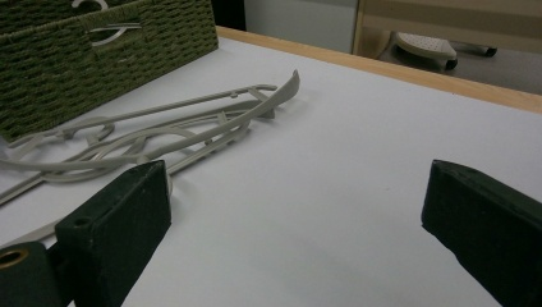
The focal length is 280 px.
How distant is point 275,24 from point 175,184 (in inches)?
62.32

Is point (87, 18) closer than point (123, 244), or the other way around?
point (123, 244)

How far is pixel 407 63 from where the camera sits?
1.715m

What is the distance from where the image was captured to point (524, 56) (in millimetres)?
1643

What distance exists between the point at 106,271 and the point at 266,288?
0.561ft

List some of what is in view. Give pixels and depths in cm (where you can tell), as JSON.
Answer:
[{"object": "hangers", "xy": [211, 115]}, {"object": "basket", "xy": [96, 64], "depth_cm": 40.1}]

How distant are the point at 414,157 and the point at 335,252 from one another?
0.492 feet

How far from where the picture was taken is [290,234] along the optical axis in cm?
24.3

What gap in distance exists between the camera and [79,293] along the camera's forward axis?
0.060 meters

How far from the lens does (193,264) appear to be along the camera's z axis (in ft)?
0.748

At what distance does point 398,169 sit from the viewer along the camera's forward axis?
0.959 ft

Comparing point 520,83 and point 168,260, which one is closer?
point 168,260

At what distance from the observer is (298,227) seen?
248mm

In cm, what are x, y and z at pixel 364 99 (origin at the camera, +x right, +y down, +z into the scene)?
(13.4, -7.7, 39.4)

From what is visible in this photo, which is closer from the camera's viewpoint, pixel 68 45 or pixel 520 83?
pixel 68 45

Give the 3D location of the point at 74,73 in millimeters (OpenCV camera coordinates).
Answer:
(-273, -111, 384)

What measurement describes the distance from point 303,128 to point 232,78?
0.179 m

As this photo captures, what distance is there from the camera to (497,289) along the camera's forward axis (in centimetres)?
6.8
